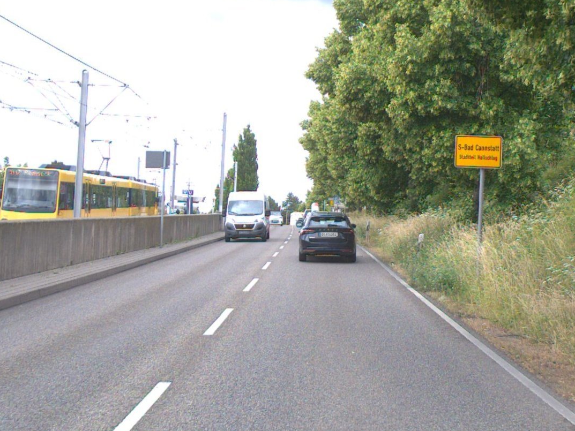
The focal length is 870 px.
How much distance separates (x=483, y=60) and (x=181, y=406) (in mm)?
17718

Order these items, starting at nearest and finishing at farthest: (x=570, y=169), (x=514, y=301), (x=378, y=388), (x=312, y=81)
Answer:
1. (x=378, y=388)
2. (x=514, y=301)
3. (x=570, y=169)
4. (x=312, y=81)

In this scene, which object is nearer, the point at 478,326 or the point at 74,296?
the point at 478,326

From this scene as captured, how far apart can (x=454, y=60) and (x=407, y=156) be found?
280 cm

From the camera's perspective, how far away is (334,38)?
133 feet

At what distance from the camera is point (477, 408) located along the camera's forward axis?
22.2ft

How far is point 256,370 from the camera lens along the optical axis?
8.48 metres

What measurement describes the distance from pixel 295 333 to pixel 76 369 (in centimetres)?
348

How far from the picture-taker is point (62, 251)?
65.6ft

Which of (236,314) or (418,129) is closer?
(236,314)

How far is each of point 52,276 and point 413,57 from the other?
10075 mm

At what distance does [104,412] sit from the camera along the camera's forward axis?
678 cm

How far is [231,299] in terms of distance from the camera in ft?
49.9

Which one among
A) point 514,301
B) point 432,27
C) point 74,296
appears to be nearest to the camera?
point 514,301

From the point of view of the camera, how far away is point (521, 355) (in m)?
9.47

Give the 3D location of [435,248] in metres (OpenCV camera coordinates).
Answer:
(3.76, 0.80, 21.81)

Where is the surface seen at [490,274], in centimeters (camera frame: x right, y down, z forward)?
(371, 104, 1565)

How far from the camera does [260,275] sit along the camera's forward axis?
20.6m

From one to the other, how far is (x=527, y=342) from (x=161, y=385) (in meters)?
4.84

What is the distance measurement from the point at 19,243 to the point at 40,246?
1311 mm

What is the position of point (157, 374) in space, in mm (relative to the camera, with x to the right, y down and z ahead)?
(-1211, 1425, 8226)

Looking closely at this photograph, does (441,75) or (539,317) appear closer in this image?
(539,317)

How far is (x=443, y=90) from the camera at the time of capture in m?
21.7
